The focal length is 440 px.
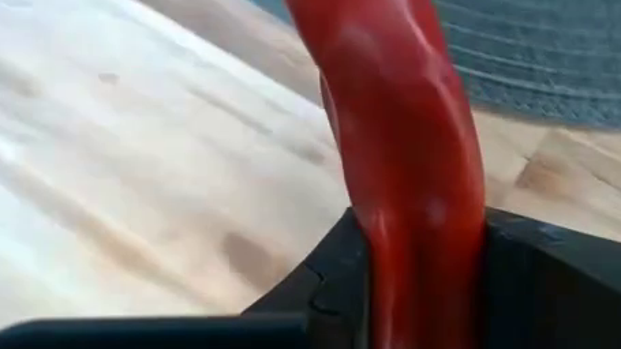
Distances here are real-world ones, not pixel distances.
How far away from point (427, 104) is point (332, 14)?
0.02 meters

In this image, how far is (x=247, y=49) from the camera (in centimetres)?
14.5

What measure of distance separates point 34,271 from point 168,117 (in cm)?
10.4

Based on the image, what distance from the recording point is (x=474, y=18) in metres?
0.12

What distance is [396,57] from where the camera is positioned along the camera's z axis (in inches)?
3.00

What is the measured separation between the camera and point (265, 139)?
0.15 m

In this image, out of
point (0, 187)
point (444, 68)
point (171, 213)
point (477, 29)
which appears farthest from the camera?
point (0, 187)

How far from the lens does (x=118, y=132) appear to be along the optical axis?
17.4 centimetres

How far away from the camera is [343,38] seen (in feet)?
0.25

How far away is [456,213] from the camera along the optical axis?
0.08 metres

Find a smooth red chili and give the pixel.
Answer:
(395, 161)

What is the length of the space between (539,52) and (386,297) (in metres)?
0.08

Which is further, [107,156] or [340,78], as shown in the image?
[107,156]

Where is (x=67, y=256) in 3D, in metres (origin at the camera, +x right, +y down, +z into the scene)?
(-0.100, 0.034, 0.201)

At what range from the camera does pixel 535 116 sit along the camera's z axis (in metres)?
0.12

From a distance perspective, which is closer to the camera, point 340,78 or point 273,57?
point 340,78

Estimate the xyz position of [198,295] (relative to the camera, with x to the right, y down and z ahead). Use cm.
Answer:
(-4.3, 4.7, 18.2)

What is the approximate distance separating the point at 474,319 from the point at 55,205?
177mm
